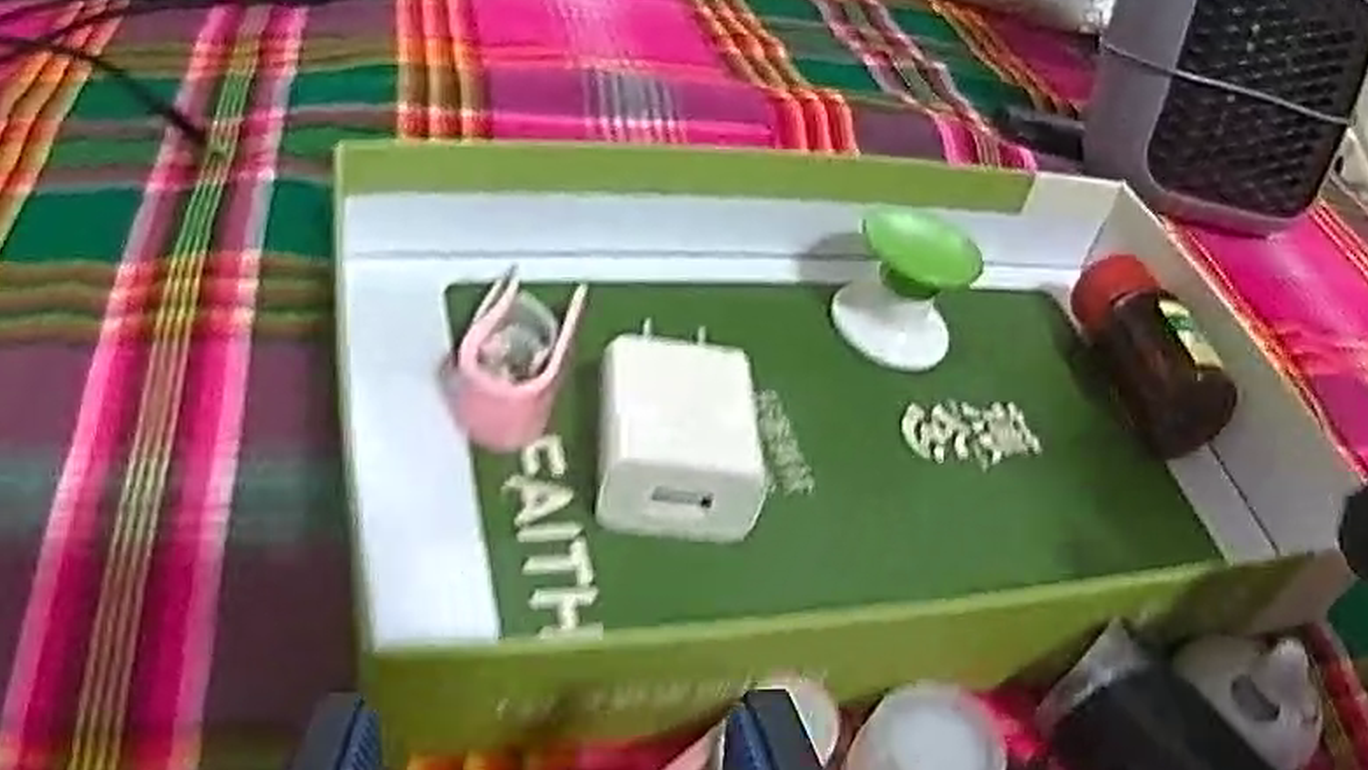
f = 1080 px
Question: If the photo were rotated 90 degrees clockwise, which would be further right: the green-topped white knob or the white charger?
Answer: the green-topped white knob

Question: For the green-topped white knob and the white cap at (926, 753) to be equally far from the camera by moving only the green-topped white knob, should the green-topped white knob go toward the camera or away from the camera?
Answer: toward the camera

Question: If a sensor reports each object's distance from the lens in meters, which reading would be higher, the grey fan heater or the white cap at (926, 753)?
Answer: the grey fan heater

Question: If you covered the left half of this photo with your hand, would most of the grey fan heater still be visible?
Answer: yes

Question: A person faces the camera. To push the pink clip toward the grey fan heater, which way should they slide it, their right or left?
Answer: left

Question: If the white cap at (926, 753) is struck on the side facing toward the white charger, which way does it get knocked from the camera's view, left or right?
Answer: right

